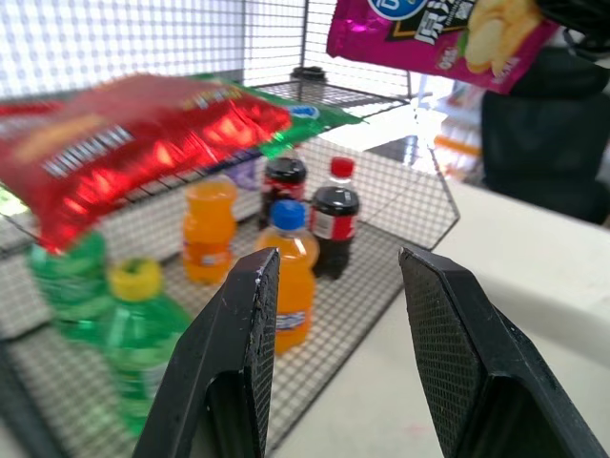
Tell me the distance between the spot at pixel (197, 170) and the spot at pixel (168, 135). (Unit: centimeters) 2.2
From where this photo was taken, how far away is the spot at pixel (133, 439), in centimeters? 28.1
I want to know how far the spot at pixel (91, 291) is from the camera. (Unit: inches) 11.5
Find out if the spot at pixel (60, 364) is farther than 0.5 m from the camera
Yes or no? No.
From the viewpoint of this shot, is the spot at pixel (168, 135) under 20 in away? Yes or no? Yes.
